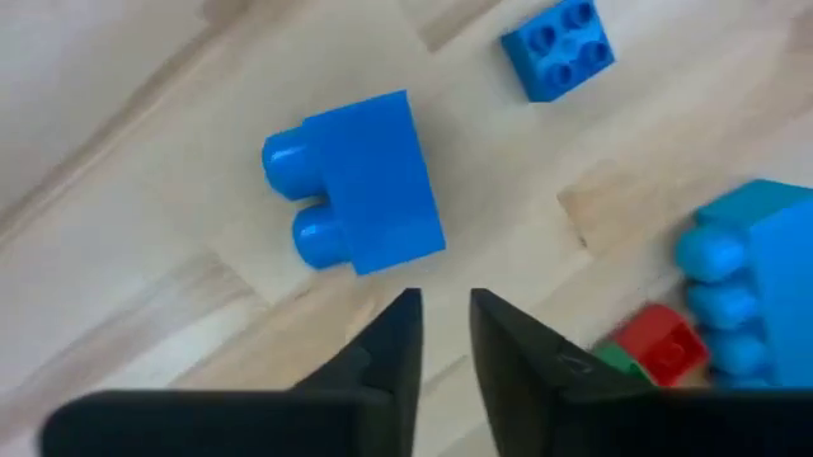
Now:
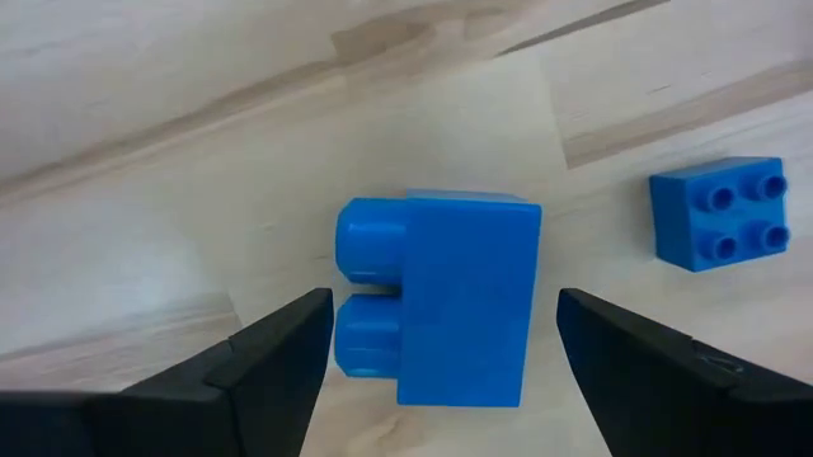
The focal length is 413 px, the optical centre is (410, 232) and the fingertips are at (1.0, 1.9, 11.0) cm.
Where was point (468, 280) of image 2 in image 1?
[372, 167]
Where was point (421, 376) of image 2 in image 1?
[364, 250]
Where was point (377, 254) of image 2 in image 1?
[301, 174]
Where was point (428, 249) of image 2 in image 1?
[333, 155]
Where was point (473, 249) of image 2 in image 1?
[366, 142]
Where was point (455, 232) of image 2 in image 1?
[348, 135]
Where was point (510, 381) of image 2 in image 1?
[430, 228]
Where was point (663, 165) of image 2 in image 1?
[508, 23]
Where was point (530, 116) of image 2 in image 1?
[382, 23]
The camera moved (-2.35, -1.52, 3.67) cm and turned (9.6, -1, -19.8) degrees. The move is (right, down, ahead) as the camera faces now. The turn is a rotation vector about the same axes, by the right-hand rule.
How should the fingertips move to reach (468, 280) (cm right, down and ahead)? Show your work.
Match in image 1: (372, 167)
Lens distortion: small
Without the rotation = (372, 167) rotated by (-9.6, 1, 19.8) degrees = (392, 228)
Disparity in x = 392 - 468 = -76 px
Pixels from centre = 392 - 410 = -18 px
Depth = (focal length * move right - pixels from centre * move ahead) / disparity = (413 * (-2.35) - (-18) * 3.67) / (-76) = (-970.55 - (-66.06)) / (-76) = -904.49 / (-76) = 11.9 cm
Right of the camera = (x - centre x) * depth / focal length = (468 - 410) * 11.9 / 413 = 1.7 cm
Down from the camera = (y - centre y) * depth / focal length = (280 - 232) * 11.9 / 413 = 1.4 cm
From the fingertips = (right, down, depth) - fingertips = (1.7, 1.4, 11.9) - (1.0, 1.9, 11.0) = (0.7, -0.5, 0.9) cm
If I closed now, would that point be between the fingertips? maybe
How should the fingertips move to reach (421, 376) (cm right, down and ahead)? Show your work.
Match in image 1: (364, 250)
Lens distortion: small
Without the rotation = (364, 250) rotated by (-9.6, 1, 19.8) degrees = (355, 303)
Disparity in y = 303 - 376 = -73 px
Pixels from centre = 303 - 232 = 71 px
Depth = (focal length * move down - pixels from centre * move ahead) / disparity = (413 * (-1.52) - 71 * 3.67) / (-73) = (-627.76 - 260.57) / (-73) = -888.33 / (-73) = 12.2 cm
Right of the camera = (x - centre x) * depth / focal length = (421 - 410) * 12.2 / 413 = 0.3 cm
Down from the camera = (y - centre y) * depth / focal length = (376 - 232) * 12.2 / 413 = 4.3 cm
From the fingertips = (right, down, depth) - fingertips = (0.3, 4.3, 12.2) - (1.0, 1.9, 11.0) = (-0.7, 2.4, 1.2) cm
If I closed now, would that point be between the fingertips? no
